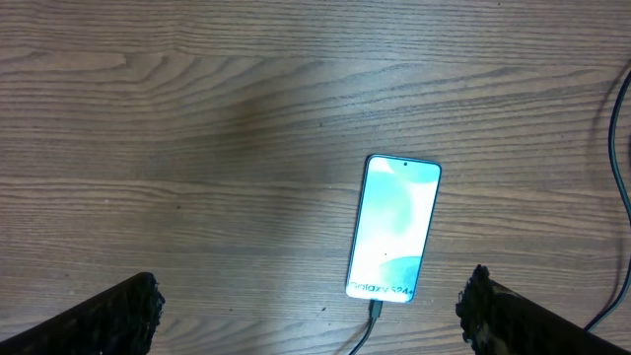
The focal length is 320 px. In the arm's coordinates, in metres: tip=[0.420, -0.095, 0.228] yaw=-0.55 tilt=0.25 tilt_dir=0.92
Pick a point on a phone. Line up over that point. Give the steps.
Phone: at (401, 178)
Spot straight below the gripper: (309, 164)
Error right in the image ~ 0.092 m
Error up in the image ~ -0.013 m
Image right, in the arm's axes = (cos(yaw), sin(yaw)) = (cos(-0.55), sin(-0.55)) = (0.853, -0.523)
Image up, in the arm's axes = (-sin(yaw), cos(yaw)) = (0.523, 0.853)
Move = error right * image right + error up * image up = 0.092 * (0.853, -0.523) + (-0.013) * (0.523, 0.853) = (0.072, -0.059) m
Goal = tip + move = (0.420, -0.095) + (0.072, -0.059) = (0.492, -0.154) m
Distance to move = sqrt(0.072**2 + (-0.059)**2) = 0.093 m
Already lined up (within 0.02 m)? 0.093 >= 0.02, so no
